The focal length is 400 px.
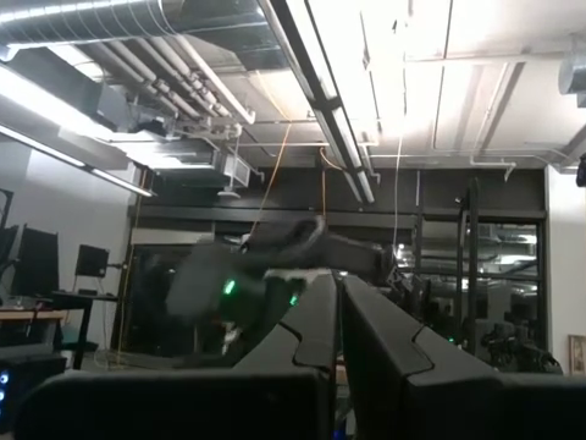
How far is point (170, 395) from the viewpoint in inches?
1.35

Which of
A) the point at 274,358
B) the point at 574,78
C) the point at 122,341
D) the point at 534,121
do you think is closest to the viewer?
the point at 274,358

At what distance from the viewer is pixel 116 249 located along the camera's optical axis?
495.8cm

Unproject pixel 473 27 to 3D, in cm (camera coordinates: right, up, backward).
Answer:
(111.0, 118.5, -237.5)

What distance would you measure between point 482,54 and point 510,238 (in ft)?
7.75

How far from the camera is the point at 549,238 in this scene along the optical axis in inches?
153.75

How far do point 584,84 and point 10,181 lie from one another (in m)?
4.87

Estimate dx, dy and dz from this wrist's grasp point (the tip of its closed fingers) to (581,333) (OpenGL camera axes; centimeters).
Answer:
(271.6, -104.9, -345.8)

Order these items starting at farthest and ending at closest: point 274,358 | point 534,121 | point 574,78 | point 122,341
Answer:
point 122,341
point 534,121
point 574,78
point 274,358

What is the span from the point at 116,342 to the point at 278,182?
2.77m

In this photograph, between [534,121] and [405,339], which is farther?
[534,121]

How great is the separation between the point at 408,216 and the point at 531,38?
240.6 centimetres

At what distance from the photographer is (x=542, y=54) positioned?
8.221 ft

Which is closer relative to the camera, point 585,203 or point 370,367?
point 370,367

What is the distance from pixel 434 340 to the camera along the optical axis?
0.220 feet

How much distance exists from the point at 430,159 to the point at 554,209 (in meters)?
1.37

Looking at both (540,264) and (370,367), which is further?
(540,264)

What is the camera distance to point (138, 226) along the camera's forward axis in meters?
5.24

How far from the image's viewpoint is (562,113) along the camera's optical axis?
326.9 centimetres

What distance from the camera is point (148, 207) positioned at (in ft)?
17.29

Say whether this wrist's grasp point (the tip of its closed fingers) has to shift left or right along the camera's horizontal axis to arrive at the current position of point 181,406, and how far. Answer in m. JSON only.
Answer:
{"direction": "left", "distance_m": 0.025}

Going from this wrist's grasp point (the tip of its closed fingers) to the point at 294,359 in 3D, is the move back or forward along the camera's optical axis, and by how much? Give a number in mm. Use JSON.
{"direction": "back", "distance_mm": 48}

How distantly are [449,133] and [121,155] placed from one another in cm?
365.5

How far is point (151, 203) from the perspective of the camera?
526.4 centimetres

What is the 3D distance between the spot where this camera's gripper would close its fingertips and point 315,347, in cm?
4.6

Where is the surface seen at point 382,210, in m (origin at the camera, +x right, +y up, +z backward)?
(1.068, 0.108, -4.657)

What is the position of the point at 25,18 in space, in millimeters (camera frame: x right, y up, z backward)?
(-1570, 1178, -2382)
